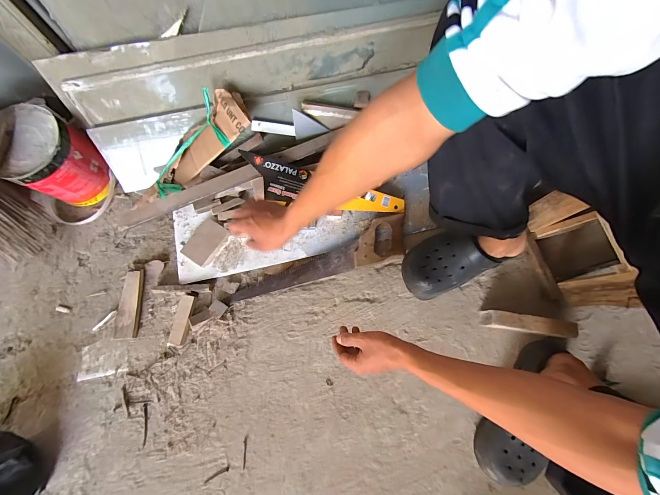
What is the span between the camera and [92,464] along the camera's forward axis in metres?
0.567

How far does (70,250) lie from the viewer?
66.6 centimetres

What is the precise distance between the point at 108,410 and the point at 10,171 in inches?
19.60

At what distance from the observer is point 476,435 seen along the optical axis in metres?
0.539

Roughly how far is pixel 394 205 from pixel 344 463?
53.7 centimetres

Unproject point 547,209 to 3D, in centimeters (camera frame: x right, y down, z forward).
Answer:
(43.3, -7.5, 57.9)

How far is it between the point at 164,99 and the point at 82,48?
14.3cm

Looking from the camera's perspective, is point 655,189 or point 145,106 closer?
point 655,189

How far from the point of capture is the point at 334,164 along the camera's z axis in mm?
329

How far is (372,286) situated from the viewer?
2.117 feet

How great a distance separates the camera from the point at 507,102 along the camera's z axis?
0.227 meters

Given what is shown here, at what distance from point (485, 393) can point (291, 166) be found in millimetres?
505

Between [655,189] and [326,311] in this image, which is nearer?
[655,189]

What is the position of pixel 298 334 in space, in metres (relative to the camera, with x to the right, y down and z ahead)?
(-0.068, 0.187, 0.621)

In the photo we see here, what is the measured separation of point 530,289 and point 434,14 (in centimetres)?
61.7

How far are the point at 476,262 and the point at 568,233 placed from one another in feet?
0.963

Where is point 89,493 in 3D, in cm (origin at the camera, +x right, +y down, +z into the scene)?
(-46.1, 47.3, 55.7)

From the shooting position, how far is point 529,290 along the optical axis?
65.7 cm

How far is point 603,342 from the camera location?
609 mm

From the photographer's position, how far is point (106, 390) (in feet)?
1.946

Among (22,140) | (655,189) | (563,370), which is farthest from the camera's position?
(22,140)

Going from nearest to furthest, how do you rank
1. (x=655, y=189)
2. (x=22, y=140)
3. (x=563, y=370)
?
(x=655, y=189) → (x=563, y=370) → (x=22, y=140)

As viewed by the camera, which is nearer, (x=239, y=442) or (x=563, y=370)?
(x=563, y=370)
